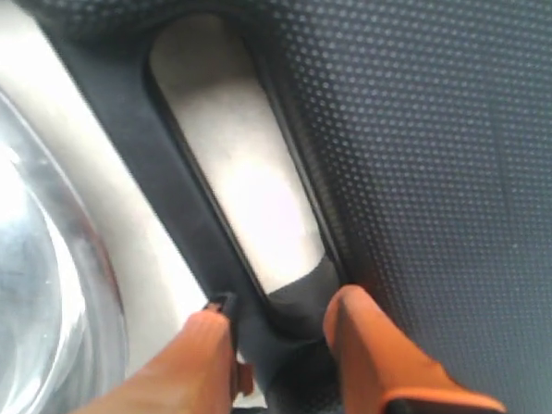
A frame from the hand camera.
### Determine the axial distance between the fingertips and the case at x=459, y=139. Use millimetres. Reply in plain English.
For the fingertips to be even with the case at x=459, y=139, the arm must advance 17 mm.

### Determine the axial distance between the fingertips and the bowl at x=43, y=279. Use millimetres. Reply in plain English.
For the fingertips to be even with the bowl at x=43, y=279, the arm must advance 24 mm.

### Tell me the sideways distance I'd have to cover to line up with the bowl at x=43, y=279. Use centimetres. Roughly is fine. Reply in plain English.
The sideways correction needed to align the end effector with the bowl at x=43, y=279 is 8 cm left.

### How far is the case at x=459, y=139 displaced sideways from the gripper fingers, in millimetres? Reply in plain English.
Lining my fingers up with the case at x=459, y=139 takes a sideways move of 45 mm right.

